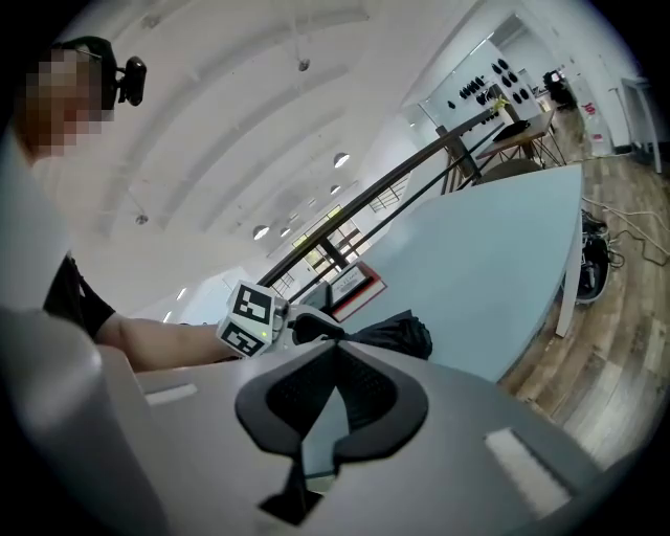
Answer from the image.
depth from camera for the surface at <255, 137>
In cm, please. 275.8
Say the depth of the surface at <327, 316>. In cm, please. 30.9
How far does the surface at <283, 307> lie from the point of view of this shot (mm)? 244
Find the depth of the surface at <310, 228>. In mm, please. 7659
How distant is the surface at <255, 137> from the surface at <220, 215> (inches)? 95.6
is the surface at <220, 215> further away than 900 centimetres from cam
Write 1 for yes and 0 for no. 0
